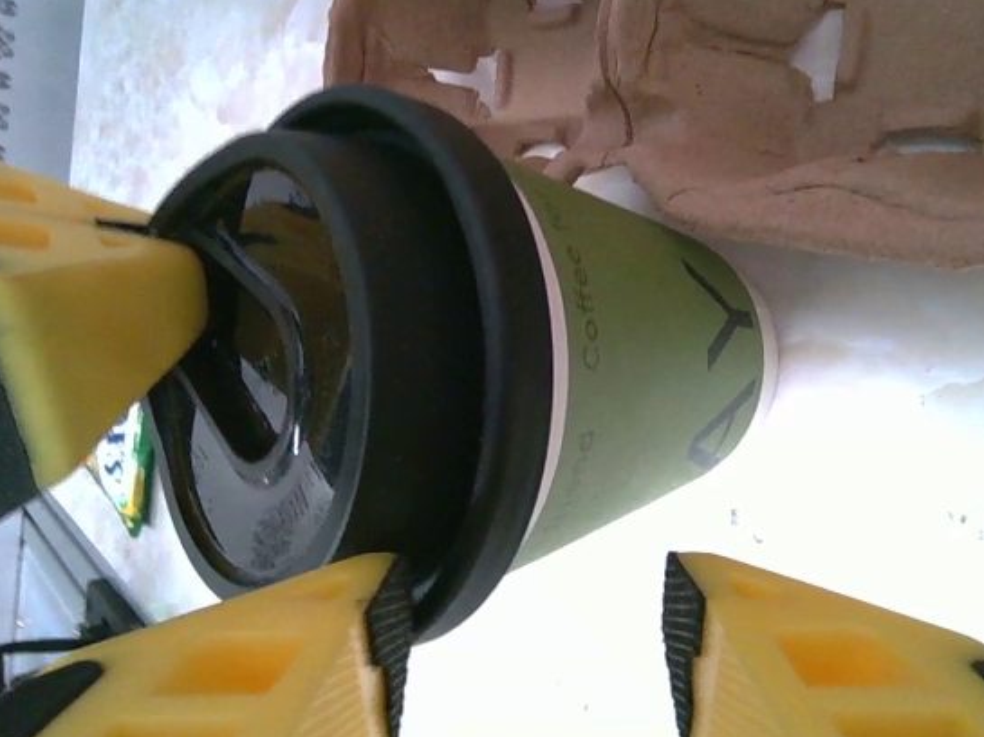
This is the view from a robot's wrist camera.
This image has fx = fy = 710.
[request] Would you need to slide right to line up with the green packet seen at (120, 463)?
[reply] no
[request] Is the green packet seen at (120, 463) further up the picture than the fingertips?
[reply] yes
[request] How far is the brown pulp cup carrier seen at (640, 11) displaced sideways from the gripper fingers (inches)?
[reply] right by 1
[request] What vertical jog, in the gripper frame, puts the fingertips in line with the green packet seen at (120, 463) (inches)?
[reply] down by 7
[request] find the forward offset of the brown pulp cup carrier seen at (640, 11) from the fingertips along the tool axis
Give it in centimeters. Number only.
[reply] 10
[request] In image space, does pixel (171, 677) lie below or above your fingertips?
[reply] below
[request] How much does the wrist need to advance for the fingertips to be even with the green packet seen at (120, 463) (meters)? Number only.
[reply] 0.28
